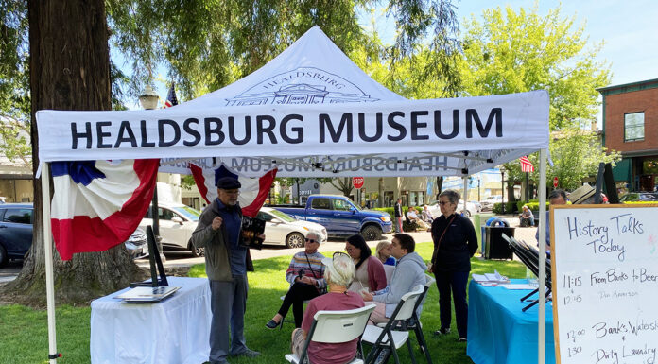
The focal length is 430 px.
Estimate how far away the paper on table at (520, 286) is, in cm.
395.7
